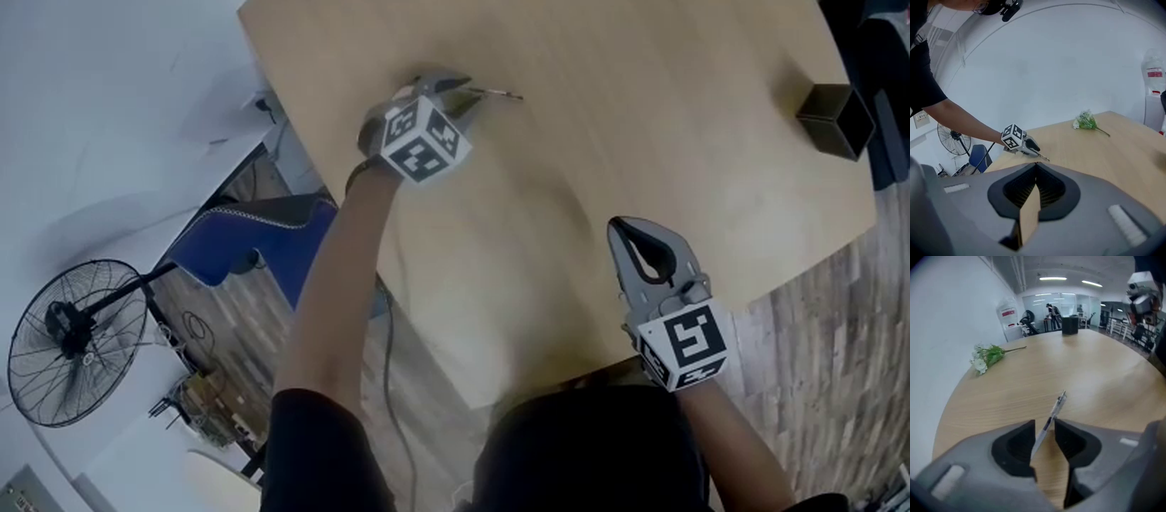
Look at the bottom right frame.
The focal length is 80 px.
distance camera to the marker seen at (1055, 407) = 14.0cm
the spot at (978, 390) to the marker seen at (1055, 407) dist = 25.9cm
camera proximity the spot at (1068, 330) vs the spot at (1077, 413) = the spot at (1077, 413)
